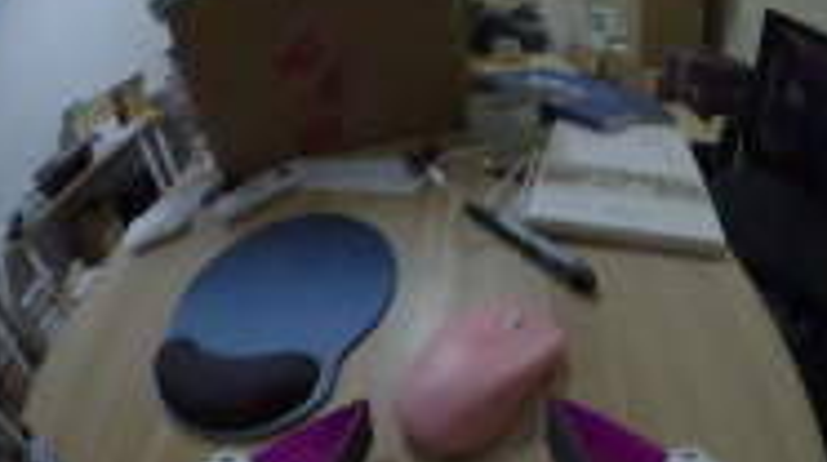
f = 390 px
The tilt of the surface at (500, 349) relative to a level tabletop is 15 degrees.
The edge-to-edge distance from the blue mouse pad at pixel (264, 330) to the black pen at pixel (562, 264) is 0.08 metres.
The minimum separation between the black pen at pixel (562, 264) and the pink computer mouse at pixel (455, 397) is 0.05 metres.
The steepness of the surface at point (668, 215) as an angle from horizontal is 1 degree.
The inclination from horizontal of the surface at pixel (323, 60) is 89 degrees.
